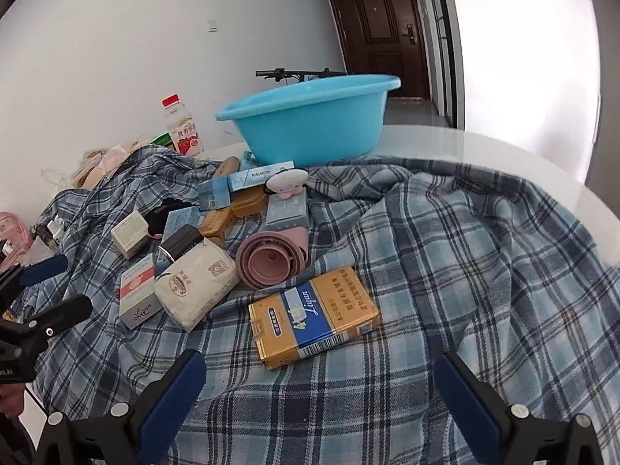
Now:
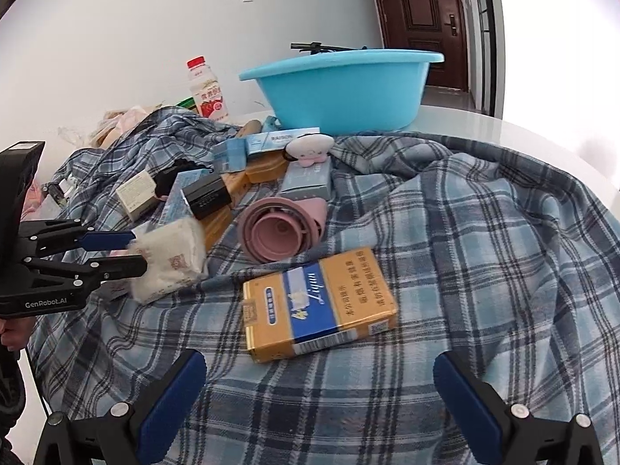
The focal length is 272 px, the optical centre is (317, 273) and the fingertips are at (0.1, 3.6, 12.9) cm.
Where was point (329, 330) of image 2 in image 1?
[325, 335]
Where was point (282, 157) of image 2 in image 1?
[262, 192]
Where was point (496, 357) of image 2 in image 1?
[463, 339]
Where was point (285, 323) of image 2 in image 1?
[289, 333]
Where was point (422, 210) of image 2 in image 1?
[389, 229]
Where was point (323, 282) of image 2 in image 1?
[315, 297]
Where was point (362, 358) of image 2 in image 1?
[354, 353]
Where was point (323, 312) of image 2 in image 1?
[318, 321]
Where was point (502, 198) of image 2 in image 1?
[458, 209]
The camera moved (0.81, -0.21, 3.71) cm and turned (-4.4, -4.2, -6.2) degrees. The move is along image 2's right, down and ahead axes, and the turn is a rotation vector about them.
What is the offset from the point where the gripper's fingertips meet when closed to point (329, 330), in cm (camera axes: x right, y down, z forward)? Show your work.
In image 1: (325, 335)
Lens distortion: small
Without the rotation = (325, 335) rotated by (4.4, 4.2, 6.2) degrees = (339, 315)
Shift in y = 315 - 330 = -15 px
Pixels from centre = 315 - 273 = 42 px
Depth = (focal length * move down - pixels from centre * move ahead) / shift = (272 * (-0.21) - 42 * 3.71) / (-15) = (-57.12 - 155.82) / (-15) = -212.94 / (-15) = 14.2 cm
Right of the camera = (x - centre x) * depth / focal length = (329 - 317) * 14.2 / 272 = 0.6 cm
Down from the camera = (y - centre y) * depth / focal length = (330 - 273) * 14.2 / 272 = 3.0 cm
Offset = (right, down, depth) - fingertips = (0.6, 3.0, 14.2) - (0.1, 3.6, 12.9) = (0.5, -0.6, 1.3) cm
If I closed now, would that point be between the fingertips? maybe
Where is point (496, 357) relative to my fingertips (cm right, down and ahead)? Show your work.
In image 1: (463, 339)
Lens distortion: too large to triangulate
Depth by eye: about 11.5 cm
Right of the camera: about 9.4 cm
Down from the camera: about 4.4 cm
Offset = (right, down, depth) - fingertips = (9.4, 4.4, 11.5) - (0.1, 3.6, 12.9) = (9.3, 0.8, -1.4) cm
If I closed now, would that point be between the fingertips? no
